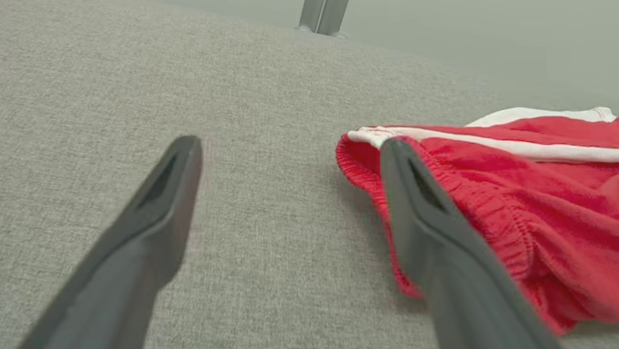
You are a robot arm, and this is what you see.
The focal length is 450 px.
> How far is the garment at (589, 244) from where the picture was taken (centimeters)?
About 21.8 cm
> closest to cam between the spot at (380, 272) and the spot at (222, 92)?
The spot at (380, 272)
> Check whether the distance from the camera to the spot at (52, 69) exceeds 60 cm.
No
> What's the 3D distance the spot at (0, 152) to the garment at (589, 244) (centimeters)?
About 29.1 cm
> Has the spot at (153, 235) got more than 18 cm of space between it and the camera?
No
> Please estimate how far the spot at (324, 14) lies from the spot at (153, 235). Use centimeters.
About 74.1 cm
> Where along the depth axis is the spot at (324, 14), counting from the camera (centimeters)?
About 75.7 cm
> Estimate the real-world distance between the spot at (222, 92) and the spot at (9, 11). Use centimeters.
About 19.3 cm
